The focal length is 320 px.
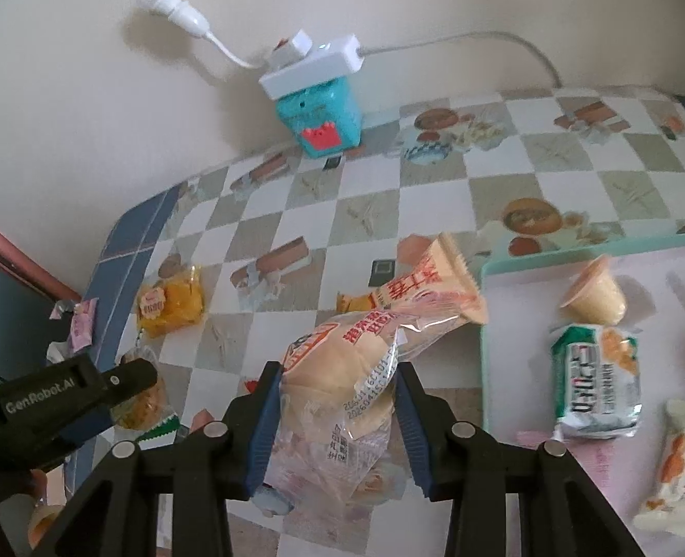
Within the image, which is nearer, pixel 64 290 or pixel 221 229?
pixel 221 229

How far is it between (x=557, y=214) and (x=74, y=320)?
0.679 meters

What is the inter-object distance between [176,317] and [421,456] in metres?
0.295

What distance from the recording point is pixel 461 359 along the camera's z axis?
197mm

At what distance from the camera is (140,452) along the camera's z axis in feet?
0.204

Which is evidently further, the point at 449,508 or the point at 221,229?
the point at 221,229

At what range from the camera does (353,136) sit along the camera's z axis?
34.7 centimetres

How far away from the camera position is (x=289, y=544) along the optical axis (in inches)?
6.65

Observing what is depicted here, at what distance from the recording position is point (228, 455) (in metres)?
0.068

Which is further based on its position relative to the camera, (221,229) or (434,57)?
(221,229)

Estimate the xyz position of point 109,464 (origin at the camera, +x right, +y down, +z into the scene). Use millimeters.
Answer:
(-58, 46, 53)

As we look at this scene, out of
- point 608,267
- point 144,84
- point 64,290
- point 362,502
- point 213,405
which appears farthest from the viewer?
point 64,290

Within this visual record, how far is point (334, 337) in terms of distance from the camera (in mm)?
119

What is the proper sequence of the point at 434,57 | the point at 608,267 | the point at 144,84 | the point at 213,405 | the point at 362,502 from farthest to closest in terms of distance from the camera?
the point at 144,84 → the point at 434,57 → the point at 213,405 → the point at 362,502 → the point at 608,267

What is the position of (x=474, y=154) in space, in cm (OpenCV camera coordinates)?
(13.2, -12.4, 28.1)

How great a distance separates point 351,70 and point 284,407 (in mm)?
306

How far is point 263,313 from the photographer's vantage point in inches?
11.24

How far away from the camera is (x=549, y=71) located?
27.3 centimetres

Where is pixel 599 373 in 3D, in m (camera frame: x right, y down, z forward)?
(0.140, 0.050, 0.124)

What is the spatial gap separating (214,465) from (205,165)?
53.1cm

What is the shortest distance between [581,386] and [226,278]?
33.0 cm

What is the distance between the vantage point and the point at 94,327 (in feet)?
1.399

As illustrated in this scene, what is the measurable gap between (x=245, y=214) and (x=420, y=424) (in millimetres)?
352
